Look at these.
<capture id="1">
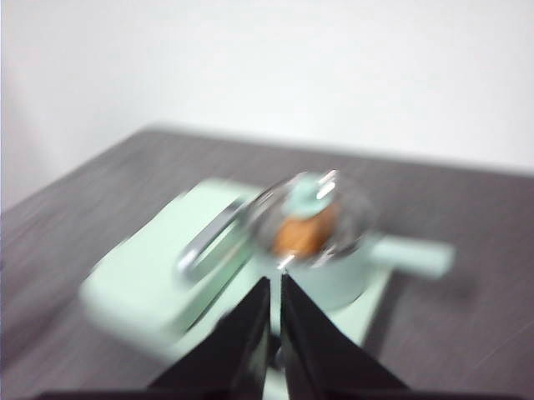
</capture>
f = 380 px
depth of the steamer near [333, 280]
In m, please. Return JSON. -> {"value_m": 0.407}
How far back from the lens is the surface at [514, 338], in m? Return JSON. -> {"value_m": 0.436}
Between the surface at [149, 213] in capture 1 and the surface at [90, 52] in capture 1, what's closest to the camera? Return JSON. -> {"value": "surface at [149, 213] in capture 1"}
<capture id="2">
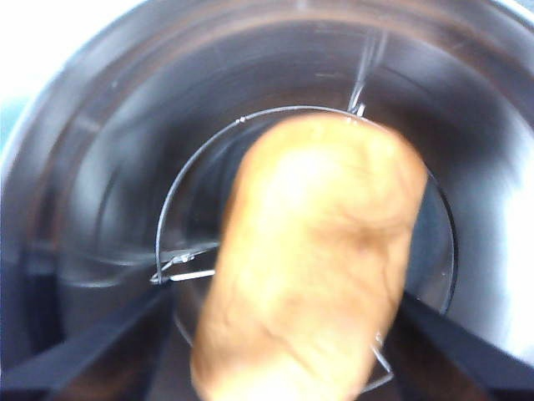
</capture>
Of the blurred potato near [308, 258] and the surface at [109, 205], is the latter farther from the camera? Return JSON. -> {"value": true}
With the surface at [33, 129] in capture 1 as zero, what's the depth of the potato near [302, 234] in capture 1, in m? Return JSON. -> {"value_m": -1.041}
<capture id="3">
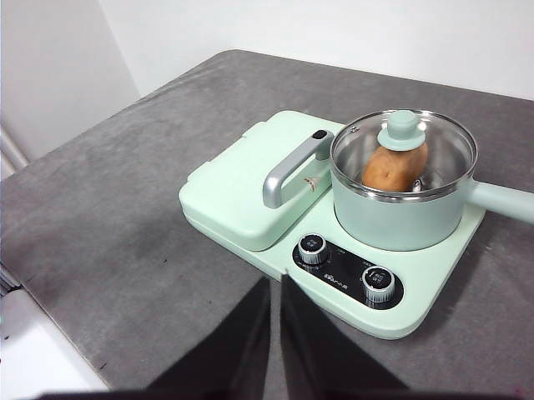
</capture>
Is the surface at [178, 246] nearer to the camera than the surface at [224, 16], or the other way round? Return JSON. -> {"value": "surface at [178, 246]"}
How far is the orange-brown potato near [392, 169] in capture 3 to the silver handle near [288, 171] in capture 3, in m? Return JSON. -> {"value_m": 0.122}
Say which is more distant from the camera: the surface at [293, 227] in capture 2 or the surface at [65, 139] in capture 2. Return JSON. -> {"value": "surface at [65, 139] in capture 2"}
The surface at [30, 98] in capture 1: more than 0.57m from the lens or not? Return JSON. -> {"value": true}
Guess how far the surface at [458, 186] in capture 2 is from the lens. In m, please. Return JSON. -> {"value_m": 0.149}
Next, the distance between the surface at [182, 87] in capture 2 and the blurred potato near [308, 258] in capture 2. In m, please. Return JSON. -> {"value_m": 0.089}
